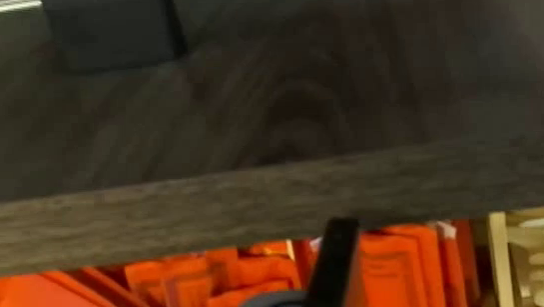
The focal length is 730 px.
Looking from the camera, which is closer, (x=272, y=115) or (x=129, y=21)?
(x=272, y=115)

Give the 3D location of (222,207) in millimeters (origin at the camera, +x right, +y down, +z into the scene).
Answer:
(-11, 12, 171)

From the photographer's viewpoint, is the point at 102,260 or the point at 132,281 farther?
the point at 132,281

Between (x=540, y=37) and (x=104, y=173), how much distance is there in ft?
0.386

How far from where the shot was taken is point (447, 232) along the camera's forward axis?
0.246 meters

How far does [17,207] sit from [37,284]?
0.085m

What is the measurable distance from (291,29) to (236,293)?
10.1cm

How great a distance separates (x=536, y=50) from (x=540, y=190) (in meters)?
0.047

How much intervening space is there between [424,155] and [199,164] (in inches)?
2.03

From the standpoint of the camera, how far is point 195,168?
0.172 metres

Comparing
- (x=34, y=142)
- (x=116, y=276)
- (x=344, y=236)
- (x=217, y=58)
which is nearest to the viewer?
(x=344, y=236)

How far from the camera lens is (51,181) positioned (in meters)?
0.182

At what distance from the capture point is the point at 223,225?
0.173 meters

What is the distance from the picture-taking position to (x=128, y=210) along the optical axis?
174mm

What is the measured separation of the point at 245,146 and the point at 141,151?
0.026 metres

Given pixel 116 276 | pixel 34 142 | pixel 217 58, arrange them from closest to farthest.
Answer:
pixel 34 142
pixel 217 58
pixel 116 276

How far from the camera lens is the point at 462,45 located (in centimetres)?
19.9

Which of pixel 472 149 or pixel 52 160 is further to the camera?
pixel 52 160

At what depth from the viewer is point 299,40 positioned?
9.10 inches

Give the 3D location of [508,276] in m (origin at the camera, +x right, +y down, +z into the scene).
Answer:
(0.079, 0.042, 0.236)

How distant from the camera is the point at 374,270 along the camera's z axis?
0.257 m

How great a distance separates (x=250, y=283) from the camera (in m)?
0.280

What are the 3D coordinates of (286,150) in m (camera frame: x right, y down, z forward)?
(0.004, -0.001, 0.170)
